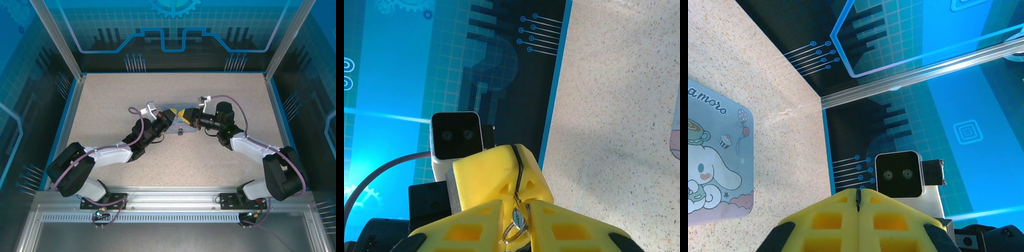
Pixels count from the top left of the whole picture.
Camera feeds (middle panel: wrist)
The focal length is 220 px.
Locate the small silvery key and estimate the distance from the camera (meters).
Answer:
[517,215], 0.105 meters

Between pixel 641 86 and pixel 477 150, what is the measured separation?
28.3 centimetres

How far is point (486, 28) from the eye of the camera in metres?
0.703

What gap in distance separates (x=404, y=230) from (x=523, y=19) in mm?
701

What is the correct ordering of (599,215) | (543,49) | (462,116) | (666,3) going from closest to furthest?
(462,116)
(666,3)
(599,215)
(543,49)

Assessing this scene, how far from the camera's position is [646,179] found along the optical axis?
0.297 meters

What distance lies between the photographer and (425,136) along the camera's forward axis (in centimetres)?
70.4

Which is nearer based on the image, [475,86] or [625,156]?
[625,156]

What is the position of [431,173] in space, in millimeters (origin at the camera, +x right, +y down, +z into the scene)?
(-267, 158, 715)

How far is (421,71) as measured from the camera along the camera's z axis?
0.681 m

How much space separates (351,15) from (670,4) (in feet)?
2.538

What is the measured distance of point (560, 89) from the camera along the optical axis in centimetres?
64.7

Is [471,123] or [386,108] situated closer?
[471,123]

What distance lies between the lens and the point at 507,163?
0.099 metres

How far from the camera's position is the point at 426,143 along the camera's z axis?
0.706 m

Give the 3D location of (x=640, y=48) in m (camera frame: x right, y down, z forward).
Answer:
(0.207, -0.126, 0.349)

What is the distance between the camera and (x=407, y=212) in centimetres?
71.2

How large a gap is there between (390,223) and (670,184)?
12.44 inches
